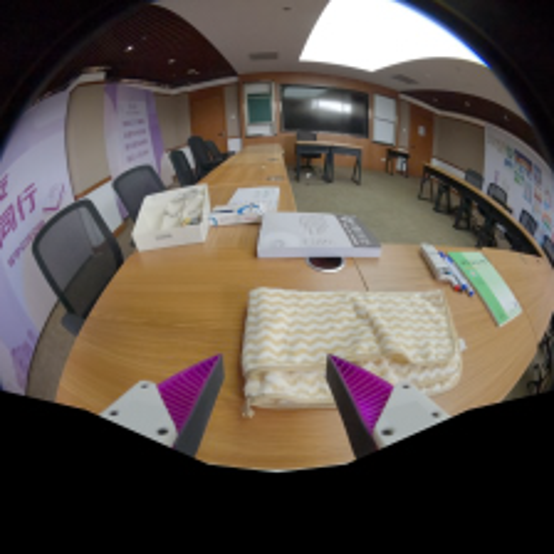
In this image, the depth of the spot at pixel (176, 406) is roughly 79 millimetres.
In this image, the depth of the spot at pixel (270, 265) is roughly 455 millimetres.
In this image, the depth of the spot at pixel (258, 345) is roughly 269 millimetres.
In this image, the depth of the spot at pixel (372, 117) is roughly 3986 millimetres.
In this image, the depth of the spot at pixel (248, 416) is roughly 208 millimetres.
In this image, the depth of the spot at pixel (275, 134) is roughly 4412 millimetres.
